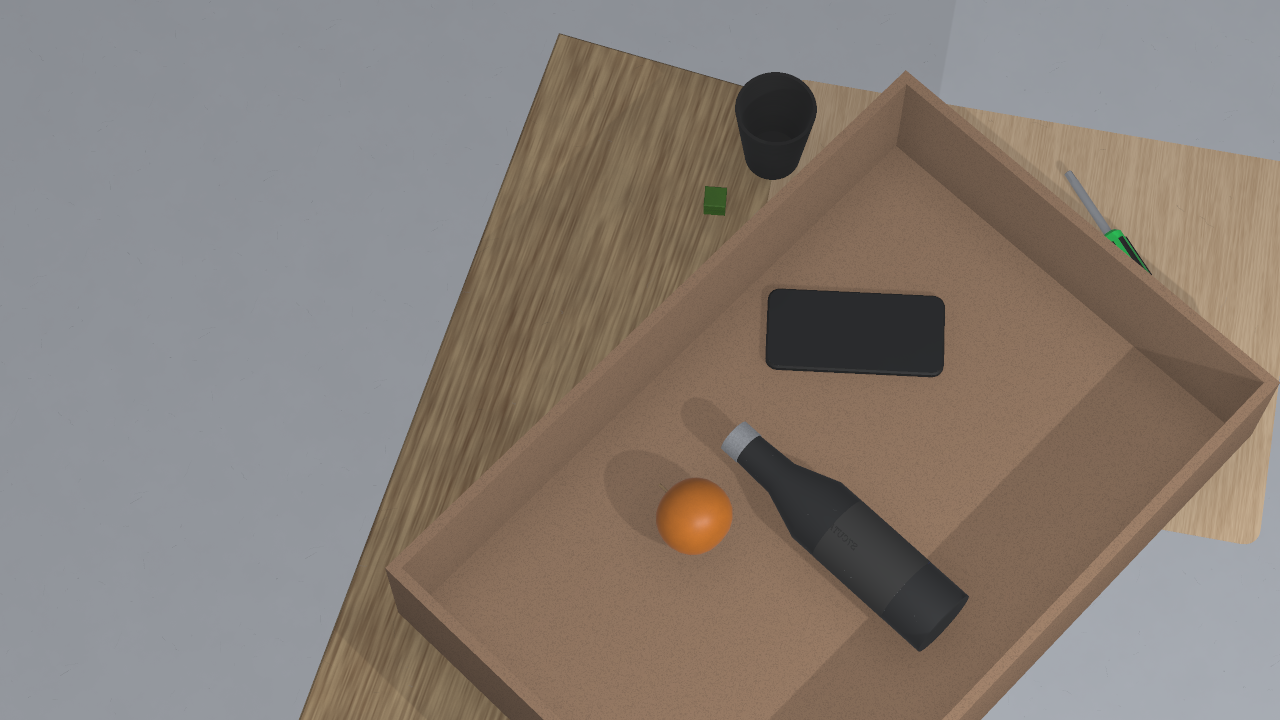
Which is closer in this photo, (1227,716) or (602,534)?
(602,534)

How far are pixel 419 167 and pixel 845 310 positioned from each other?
1.007m

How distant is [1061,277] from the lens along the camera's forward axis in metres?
2.442

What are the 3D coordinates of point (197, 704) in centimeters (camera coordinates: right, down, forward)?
(-47.4, 36.9, 310.1)

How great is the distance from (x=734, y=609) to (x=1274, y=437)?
1062 millimetres

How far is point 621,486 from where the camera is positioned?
2.391 meters

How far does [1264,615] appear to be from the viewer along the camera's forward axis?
312.7 centimetres

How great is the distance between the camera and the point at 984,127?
2513mm

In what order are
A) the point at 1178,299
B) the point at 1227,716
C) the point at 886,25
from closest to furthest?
the point at 1178,299, the point at 1227,716, the point at 886,25

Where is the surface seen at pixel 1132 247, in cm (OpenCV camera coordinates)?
(41.7, -9.5, 245.4)

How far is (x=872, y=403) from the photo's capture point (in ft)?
7.927

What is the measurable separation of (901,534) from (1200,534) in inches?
9.65

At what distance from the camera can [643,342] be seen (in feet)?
7.634

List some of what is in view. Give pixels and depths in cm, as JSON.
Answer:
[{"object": "cube", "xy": [715, 200], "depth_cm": 246.9}, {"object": "cup", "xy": [774, 123], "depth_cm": 249.9}]

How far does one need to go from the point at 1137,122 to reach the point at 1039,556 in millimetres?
1101

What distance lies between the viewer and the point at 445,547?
7.537 ft

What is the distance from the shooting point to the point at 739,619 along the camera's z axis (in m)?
2.348

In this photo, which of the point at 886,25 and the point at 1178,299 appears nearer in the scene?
the point at 1178,299
